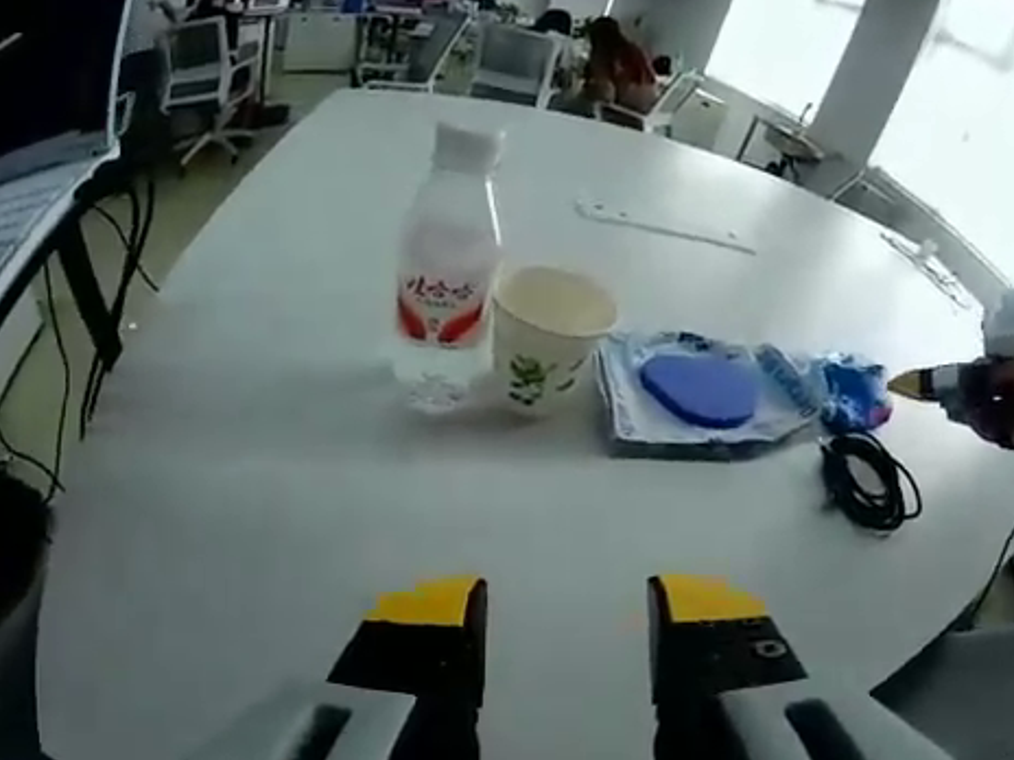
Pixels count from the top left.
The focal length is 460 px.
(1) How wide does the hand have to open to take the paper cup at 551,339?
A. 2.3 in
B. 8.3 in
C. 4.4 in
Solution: A
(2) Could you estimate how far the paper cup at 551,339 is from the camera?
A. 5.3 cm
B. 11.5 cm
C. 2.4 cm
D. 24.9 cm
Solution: D
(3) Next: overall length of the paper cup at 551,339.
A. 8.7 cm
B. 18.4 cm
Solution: A
